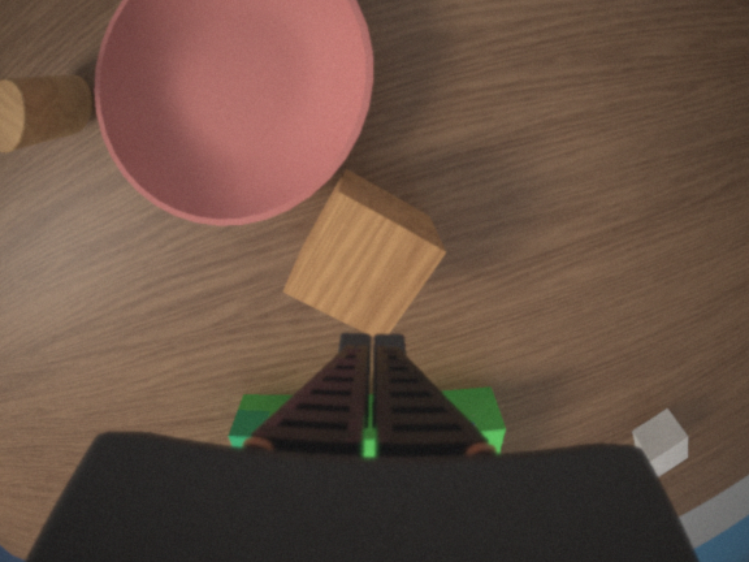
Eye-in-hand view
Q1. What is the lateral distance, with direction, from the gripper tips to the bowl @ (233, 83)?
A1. Just about 65 mm to the left.

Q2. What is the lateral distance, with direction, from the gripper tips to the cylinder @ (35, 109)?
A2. Just about 150 mm to the left.

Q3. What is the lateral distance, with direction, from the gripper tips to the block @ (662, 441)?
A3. Just about 229 mm to the right.

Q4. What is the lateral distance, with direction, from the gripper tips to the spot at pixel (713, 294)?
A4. Just about 243 mm to the right.

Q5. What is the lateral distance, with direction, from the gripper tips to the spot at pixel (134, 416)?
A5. Just about 184 mm to the left.

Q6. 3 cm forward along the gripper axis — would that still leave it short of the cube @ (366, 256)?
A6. yes

